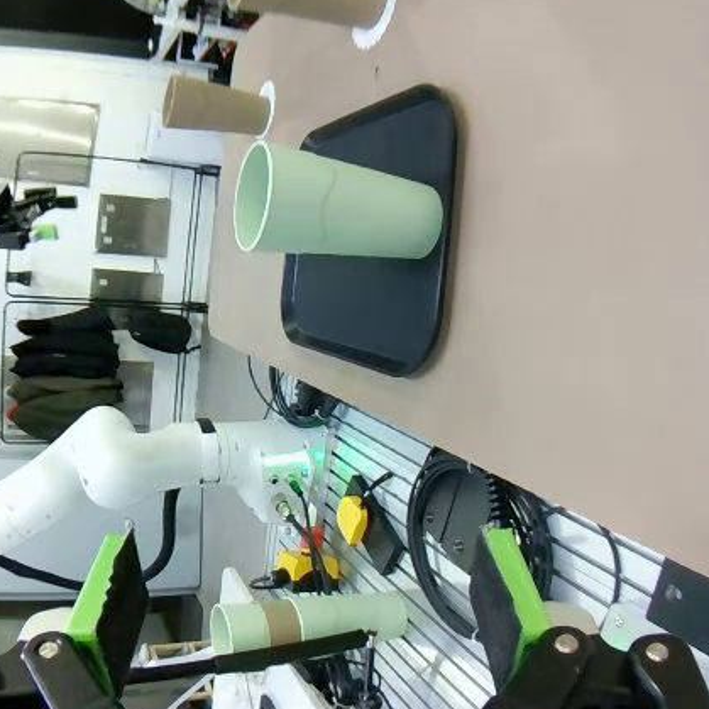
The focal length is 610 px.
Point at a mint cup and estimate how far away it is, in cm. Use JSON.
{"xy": [298, 203], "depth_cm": 43.4}
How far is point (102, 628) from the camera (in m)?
0.113
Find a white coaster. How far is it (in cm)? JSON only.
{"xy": [366, 36], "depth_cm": 61.5}
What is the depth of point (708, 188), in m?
0.265
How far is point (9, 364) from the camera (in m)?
4.044
